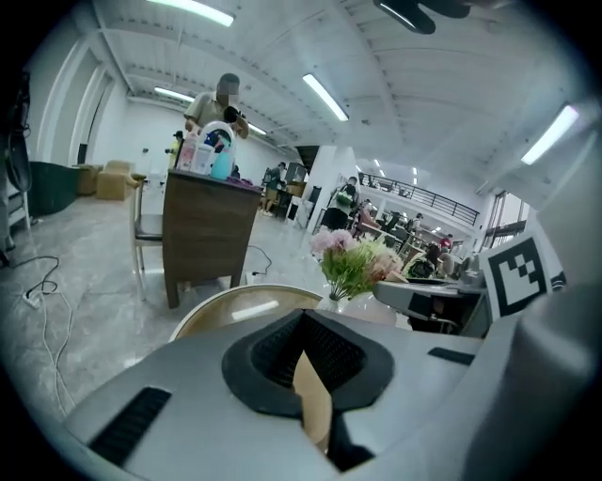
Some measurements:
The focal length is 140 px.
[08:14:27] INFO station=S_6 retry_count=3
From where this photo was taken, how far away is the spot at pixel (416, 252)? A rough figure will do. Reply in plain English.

The depth is 208 centimeters.

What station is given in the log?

S_6

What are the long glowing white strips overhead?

Ceiling lights

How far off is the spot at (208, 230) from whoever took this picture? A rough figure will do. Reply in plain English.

I'd estimate 62 centimeters.

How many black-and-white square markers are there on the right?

There is one black-and-white square marker.

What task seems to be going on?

The gripper seems to be holding a thin tan piece near a round table with flowers.

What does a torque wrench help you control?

How tightly a bolt is turned

